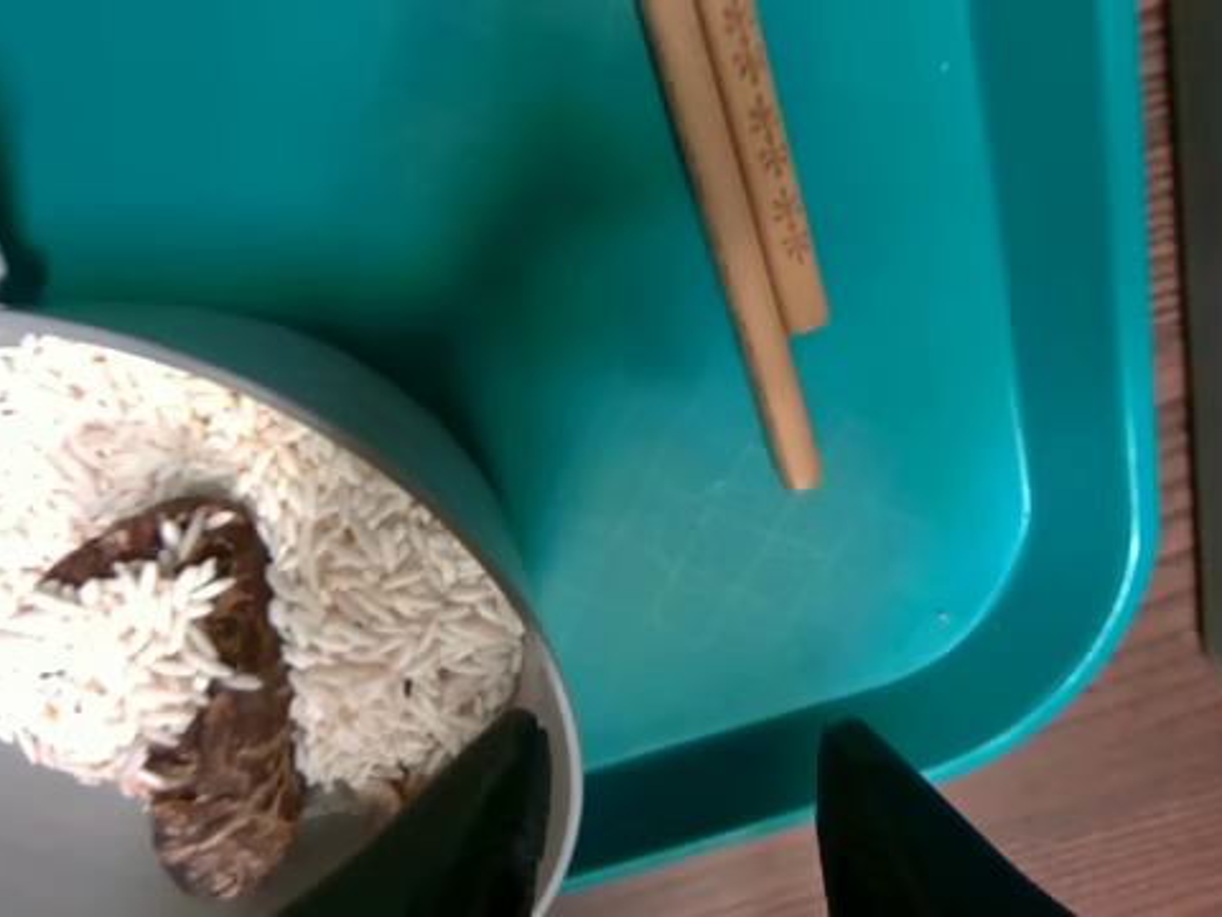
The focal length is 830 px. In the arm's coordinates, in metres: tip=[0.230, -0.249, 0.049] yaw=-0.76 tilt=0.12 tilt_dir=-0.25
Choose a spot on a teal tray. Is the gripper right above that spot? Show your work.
Teal tray: at (383, 174)
Where the gripper would land: (652, 540)
Offset right in the picture ≈ -0.037 m
Offset up in the picture ≈ 0.060 m
Picture right, in the arm's axes = (cos(yaw), sin(yaw)) = (cos(-0.76), sin(-0.76)) = (0.725, -0.689)
Picture up, in the arm's axes = (-sin(yaw), cos(yaw)) = (0.689, 0.725)
Move = offset right * picture right + offset up * picture up = -0.037 * (0.725, -0.689) + 0.060 * (0.689, 0.725) = (0.015, 0.069) m
New position = tip + move = (0.230, -0.249) + (0.015, 0.069) = (0.245, -0.180) m
Length of the move = sqrt(0.015^2 + 0.069^2) = 0.071 m
Lined up (within 0.02 m)? 0.071 >= 0.02, so no
